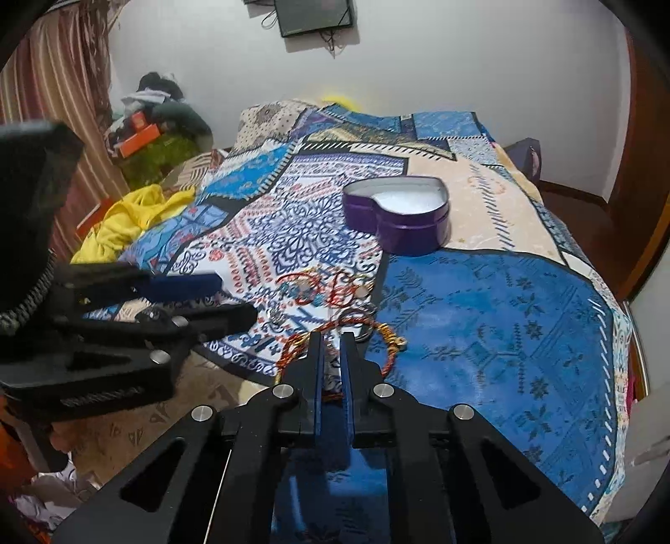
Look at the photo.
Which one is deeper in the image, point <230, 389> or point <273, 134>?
point <273, 134>
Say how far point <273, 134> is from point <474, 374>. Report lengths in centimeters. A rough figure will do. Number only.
65
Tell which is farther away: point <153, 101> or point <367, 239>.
point <153, 101>
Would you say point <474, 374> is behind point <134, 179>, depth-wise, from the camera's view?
No
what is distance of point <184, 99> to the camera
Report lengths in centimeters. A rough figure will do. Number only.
133
